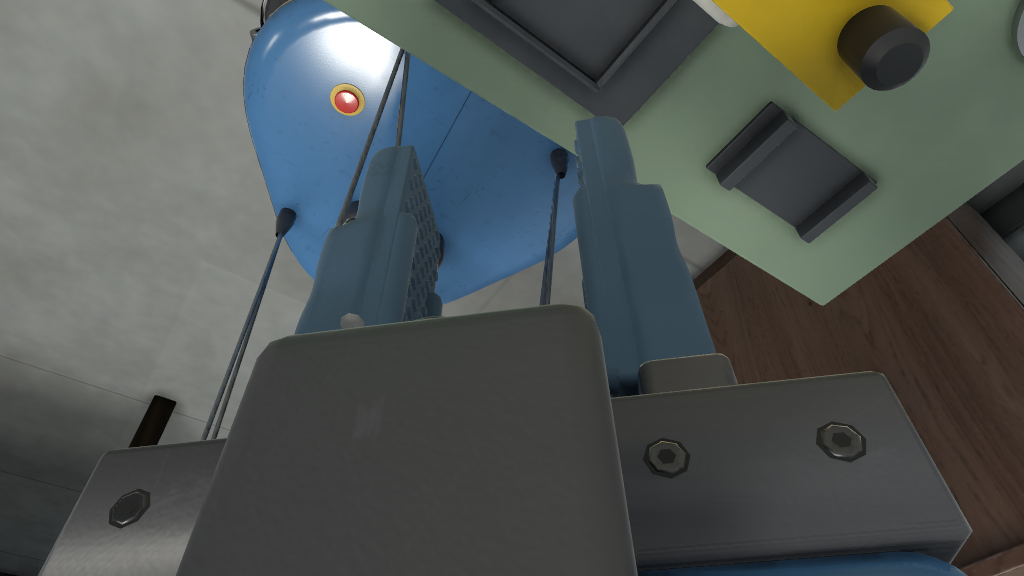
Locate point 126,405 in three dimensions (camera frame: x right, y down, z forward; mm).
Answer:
(-1071, 327, 1792)

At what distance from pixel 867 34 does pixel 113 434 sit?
7.148ft

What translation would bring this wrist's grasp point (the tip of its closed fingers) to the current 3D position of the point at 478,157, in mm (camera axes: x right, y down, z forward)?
(-48, -170, 809)

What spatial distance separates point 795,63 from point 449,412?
19.0cm

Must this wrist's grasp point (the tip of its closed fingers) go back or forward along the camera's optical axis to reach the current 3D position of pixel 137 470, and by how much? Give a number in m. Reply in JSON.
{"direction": "back", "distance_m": 0.078}

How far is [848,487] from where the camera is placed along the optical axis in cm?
6.3

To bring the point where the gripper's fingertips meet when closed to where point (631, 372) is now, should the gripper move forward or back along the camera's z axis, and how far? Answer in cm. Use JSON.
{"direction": "back", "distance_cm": 6.6}

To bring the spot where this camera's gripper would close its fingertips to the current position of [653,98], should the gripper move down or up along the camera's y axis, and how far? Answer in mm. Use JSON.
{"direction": "up", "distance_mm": 74}

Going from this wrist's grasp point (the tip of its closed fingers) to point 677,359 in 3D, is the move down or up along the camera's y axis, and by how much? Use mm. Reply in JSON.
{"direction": "down", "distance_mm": 35}

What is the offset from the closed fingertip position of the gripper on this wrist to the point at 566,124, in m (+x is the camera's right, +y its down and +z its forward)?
(0.031, -0.063, 0.191)

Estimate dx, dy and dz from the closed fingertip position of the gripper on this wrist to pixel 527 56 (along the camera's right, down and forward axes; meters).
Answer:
(0.010, -0.086, 0.154)

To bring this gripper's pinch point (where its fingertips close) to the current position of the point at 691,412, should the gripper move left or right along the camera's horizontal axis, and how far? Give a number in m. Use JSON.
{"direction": "right", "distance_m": 0.022}

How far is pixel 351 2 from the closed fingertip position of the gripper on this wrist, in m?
0.198

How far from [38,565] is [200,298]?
1.737 metres

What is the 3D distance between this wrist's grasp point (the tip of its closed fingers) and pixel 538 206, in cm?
87.7

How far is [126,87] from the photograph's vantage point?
3.836 feet

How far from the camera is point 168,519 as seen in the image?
72 millimetres

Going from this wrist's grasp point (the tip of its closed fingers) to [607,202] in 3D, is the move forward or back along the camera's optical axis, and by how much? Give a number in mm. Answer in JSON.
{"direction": "back", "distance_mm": 37}

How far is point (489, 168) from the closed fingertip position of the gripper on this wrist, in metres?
0.837

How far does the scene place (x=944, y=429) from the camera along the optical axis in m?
0.857
